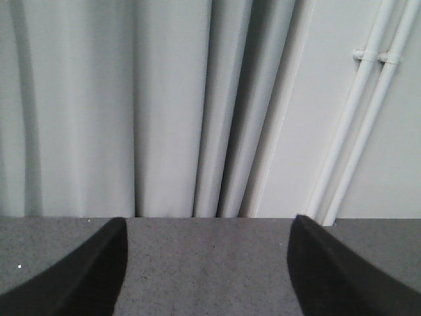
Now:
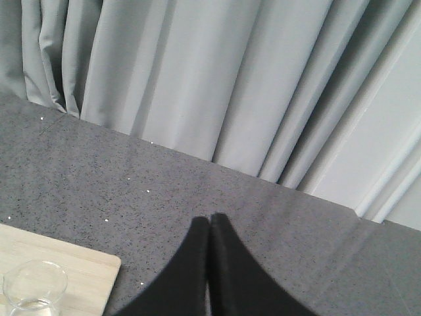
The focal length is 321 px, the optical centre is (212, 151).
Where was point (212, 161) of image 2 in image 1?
[136, 215]
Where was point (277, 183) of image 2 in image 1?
[216, 216]
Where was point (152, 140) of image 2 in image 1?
[55, 213]
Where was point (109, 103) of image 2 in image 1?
out of view
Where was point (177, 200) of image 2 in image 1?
hidden
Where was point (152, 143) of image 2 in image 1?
[54, 217]
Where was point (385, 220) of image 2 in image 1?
[336, 220]
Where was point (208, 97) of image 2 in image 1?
[106, 149]
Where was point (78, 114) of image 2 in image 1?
out of view
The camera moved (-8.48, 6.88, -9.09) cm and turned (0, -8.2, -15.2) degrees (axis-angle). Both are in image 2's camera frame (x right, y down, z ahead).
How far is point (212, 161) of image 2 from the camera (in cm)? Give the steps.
Match in image 1: (136, 215)
Lens distortion: small
Without the rotation = (136, 215) rotated by (0, 8.2, 15.2) degrees = (169, 198)
Parallax in x = 169 - 212 = -43 px
Pixels from centre = 169 - 212 = -43 px
Depth = (focal length * move right - pixels from centre * move ahead) / parallax = (321 * (-8.48) - (-43) * (-9.09)) / (-43) = (-2722.08 - 390.87) / (-43) = -3112.95 / (-43) = 72.4 cm
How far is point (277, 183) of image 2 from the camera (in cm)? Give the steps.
Match in image 1: (216, 216)
Lens distortion: small
Without the rotation = (216, 216) rotated by (0, 8.2, 15.2) degrees = (244, 221)
Parallax in y = 221 - 183 = 38 px
Pixels from centre = 221 - 151 = 70 px
Depth = (focal length * move down - pixels from centre * move ahead) / parallax = (321 * 6.88 - 70 * (-9.09)) / 38 = (2208.48 - (-636.3)) / 38 = 2844.78 / 38 = 74.9 cm
